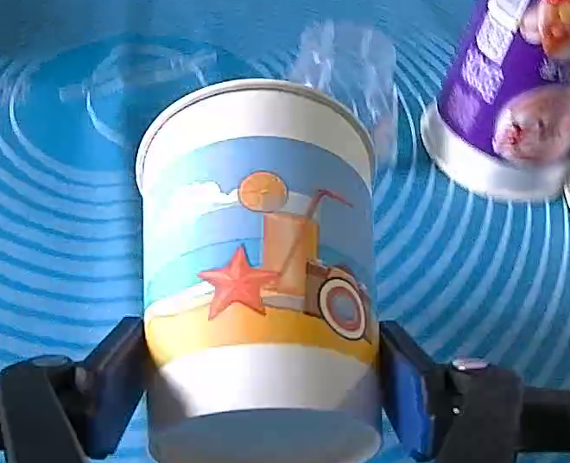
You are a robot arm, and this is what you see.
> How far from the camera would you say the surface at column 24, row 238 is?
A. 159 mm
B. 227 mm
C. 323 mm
B
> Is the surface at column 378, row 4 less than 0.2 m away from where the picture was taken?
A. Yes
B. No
B
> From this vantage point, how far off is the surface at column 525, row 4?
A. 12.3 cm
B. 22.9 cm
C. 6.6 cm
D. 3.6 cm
B
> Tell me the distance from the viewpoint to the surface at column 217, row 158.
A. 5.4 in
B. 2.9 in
A
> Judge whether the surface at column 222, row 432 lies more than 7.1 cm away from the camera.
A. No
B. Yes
B
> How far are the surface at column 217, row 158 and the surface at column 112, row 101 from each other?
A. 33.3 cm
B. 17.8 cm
B
